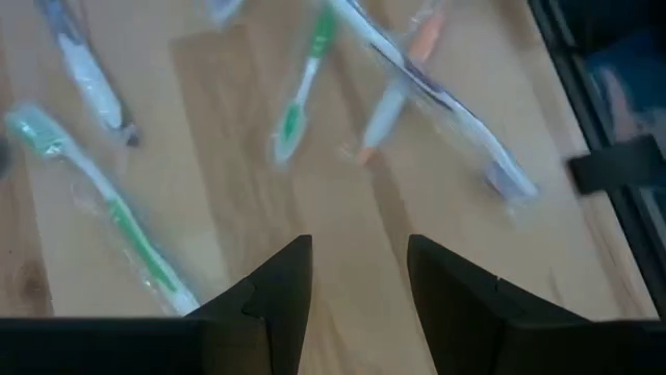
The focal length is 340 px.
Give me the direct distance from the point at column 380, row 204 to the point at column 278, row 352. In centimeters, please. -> 14 centimeters
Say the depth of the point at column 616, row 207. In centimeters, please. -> 21 centimeters
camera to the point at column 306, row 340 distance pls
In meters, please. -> 0.18 meters
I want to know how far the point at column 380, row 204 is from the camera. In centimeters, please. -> 19 centimeters
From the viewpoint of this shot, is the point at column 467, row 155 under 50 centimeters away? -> Yes
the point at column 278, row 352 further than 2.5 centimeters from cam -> Yes
